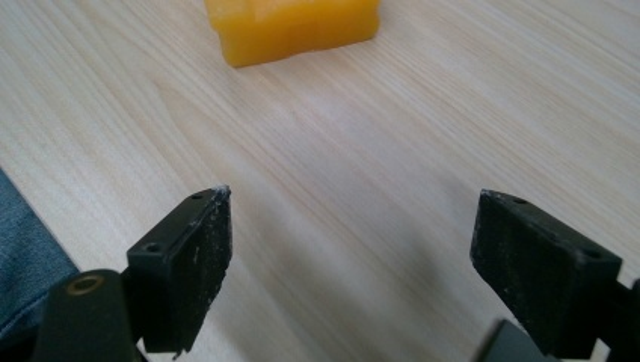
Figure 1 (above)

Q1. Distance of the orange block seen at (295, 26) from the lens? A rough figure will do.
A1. 133 millimeters

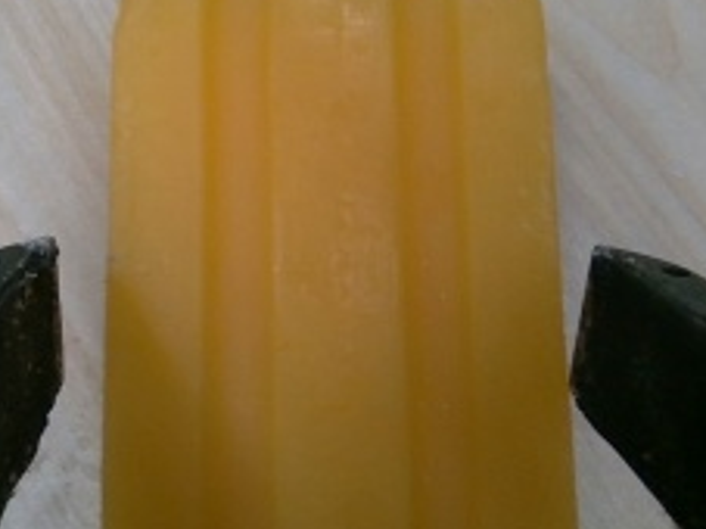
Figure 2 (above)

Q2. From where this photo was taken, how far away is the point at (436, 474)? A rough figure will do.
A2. 106 millimeters

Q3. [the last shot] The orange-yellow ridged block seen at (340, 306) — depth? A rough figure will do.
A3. 104 millimeters

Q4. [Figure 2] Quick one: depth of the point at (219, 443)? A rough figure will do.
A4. 101 millimeters

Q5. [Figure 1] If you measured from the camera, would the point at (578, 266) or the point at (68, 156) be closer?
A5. The point at (578, 266)

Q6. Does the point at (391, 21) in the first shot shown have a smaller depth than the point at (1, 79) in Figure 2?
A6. No

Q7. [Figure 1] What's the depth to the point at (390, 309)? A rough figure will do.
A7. 118 millimeters

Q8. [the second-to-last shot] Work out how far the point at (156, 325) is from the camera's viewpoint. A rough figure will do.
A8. 64 millimeters

